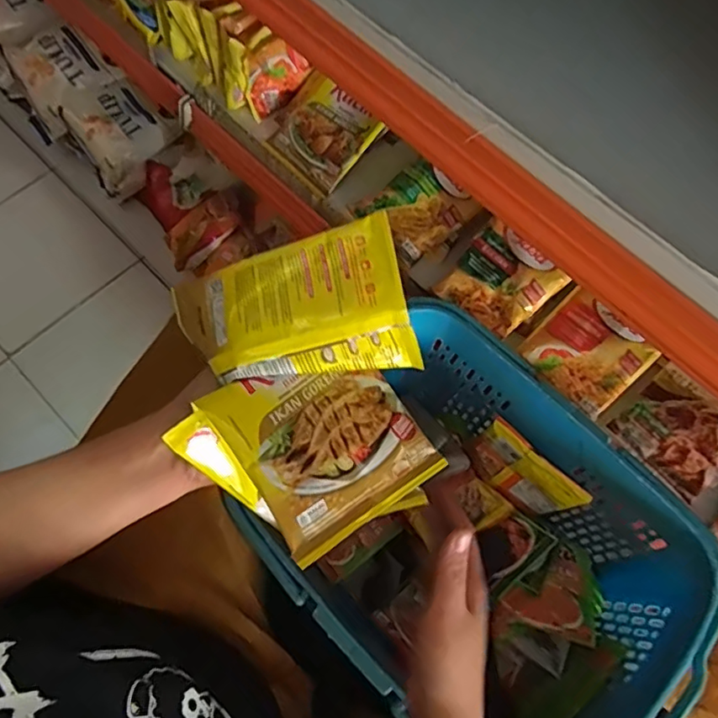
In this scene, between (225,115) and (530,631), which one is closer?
(530,631)

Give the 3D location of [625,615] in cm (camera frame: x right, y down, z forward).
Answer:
(25.6, 24.6, 54.6)

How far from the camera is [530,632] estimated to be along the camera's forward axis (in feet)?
1.784

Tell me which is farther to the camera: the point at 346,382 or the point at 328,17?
the point at 328,17

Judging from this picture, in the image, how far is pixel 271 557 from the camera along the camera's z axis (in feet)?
1.463

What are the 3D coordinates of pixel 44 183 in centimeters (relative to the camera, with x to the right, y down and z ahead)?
(-65.2, -36.4, 118.1)

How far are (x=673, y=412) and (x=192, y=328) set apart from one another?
453mm

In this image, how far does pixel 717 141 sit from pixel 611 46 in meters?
0.156

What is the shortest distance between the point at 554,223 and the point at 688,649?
34.7 cm

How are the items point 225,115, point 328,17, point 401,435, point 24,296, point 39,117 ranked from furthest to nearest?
1. point 24,296
2. point 39,117
3. point 225,115
4. point 328,17
5. point 401,435

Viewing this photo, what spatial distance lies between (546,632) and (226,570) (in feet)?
1.012

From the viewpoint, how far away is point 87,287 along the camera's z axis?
3.837ft

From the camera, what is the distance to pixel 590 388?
54.3 cm

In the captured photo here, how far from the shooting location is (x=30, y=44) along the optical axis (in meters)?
1.023

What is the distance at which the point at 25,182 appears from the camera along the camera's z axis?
1.186 meters

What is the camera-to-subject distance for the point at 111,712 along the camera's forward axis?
0.275 meters

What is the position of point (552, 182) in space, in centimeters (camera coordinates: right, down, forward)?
(11.8, -10.7, 34.5)

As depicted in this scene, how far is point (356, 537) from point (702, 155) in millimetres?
571

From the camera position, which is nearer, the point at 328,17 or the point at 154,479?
the point at 154,479

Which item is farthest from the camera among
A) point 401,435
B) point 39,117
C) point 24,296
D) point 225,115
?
point 24,296

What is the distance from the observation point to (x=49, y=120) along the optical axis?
101.3 centimetres

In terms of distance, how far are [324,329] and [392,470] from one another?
0.287ft

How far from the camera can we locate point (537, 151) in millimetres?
340
